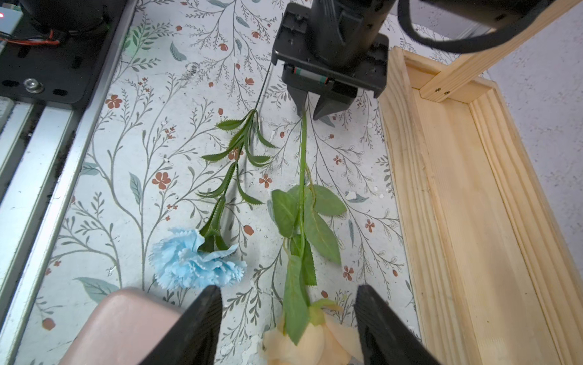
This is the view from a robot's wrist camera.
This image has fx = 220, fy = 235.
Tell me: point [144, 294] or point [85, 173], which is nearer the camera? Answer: Point [144, 294] is the nearer one.
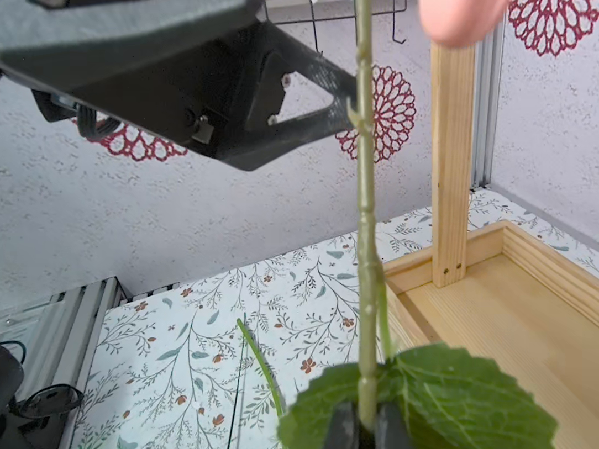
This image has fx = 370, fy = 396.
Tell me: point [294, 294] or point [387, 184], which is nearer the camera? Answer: Point [294, 294] is the nearer one.
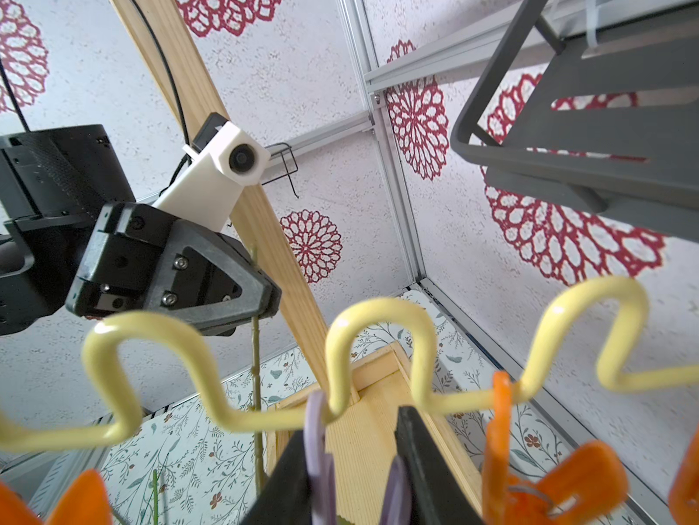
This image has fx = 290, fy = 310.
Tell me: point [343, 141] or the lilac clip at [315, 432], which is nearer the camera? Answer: The lilac clip at [315, 432] is the nearer one.
